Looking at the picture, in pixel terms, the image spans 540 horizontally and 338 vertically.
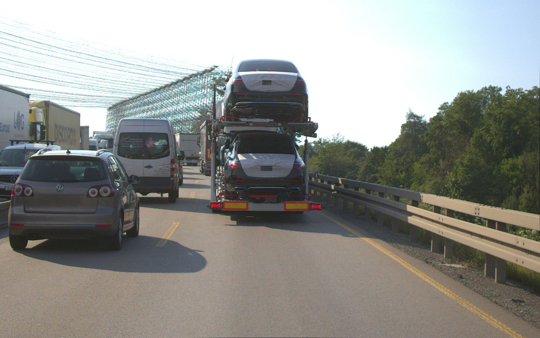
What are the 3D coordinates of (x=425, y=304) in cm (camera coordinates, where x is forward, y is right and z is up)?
(1001, 164, -143)

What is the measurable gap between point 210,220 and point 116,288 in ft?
36.9

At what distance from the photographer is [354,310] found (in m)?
9.66

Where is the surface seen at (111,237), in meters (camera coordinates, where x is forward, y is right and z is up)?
(14.78, -2.41, -1.10)

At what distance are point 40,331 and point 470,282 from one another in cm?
584

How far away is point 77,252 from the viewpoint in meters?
14.8

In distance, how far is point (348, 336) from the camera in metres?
8.35

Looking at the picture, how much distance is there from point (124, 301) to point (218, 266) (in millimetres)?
3363

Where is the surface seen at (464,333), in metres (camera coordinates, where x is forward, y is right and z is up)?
(8.42, 1.71, -1.45)

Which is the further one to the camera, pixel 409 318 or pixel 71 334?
pixel 409 318

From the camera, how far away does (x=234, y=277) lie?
40.0 feet

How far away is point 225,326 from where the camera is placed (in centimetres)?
866

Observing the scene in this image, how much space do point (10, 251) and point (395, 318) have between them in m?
7.64

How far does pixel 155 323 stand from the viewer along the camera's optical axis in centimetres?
875

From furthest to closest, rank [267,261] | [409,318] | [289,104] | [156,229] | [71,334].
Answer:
1. [289,104]
2. [156,229]
3. [267,261]
4. [409,318]
5. [71,334]

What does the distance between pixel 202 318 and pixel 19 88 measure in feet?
98.4

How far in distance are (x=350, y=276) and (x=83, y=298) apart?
3.69 meters

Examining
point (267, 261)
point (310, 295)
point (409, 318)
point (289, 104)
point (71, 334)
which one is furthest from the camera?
point (289, 104)

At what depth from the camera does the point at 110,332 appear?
27.2ft

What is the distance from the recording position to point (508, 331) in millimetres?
8586

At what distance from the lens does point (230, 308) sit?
961 centimetres

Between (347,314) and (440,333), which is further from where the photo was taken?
(347,314)

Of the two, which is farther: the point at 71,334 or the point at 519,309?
the point at 519,309
